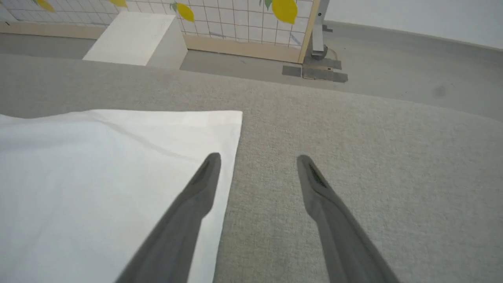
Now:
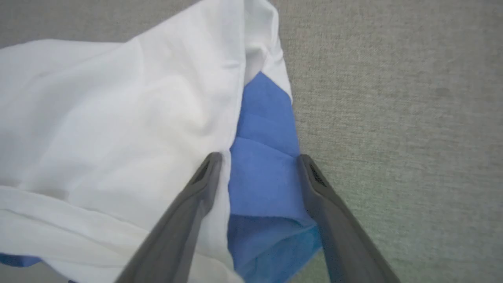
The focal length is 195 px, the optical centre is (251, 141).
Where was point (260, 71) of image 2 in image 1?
out of view
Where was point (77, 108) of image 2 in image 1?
out of view
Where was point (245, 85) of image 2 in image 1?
out of view
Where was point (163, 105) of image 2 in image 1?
out of view
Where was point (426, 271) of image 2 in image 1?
out of view
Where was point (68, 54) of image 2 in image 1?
out of view
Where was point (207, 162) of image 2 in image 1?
on the gripper
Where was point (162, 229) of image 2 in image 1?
on the gripper
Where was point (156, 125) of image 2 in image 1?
out of view
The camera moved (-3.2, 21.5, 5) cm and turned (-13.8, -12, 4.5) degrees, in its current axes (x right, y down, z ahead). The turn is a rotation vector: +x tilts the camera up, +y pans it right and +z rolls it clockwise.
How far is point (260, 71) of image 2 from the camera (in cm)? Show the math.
Same point in image 1: out of view, so can't triangulate
Depth by eye ≈ 11.0 cm
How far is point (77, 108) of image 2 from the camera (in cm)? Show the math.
Same point in image 1: out of view, so can't triangulate
Depth by eye ≈ 13.6 cm
